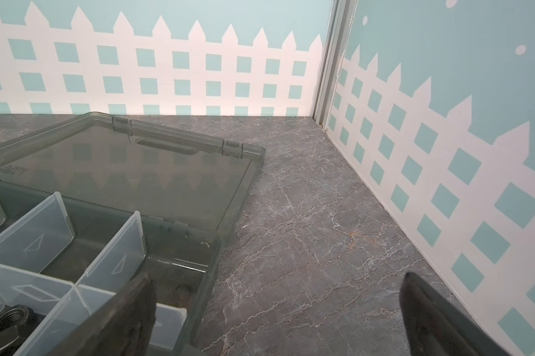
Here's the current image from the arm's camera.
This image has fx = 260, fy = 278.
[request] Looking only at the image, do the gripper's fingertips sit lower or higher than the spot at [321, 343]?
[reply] higher
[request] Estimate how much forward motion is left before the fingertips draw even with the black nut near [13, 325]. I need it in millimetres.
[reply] 42 millimetres
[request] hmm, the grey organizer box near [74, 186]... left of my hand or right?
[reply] left
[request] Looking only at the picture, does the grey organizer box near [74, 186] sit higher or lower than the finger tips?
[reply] higher
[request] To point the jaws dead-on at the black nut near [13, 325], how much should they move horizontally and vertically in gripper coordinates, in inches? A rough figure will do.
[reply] left: 7 inches / down: 4 inches
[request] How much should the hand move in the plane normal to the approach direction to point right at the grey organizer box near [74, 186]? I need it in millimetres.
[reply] left: 242 millimetres / down: 85 millimetres
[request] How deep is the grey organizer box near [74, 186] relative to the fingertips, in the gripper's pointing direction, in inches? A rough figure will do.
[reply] 7 inches
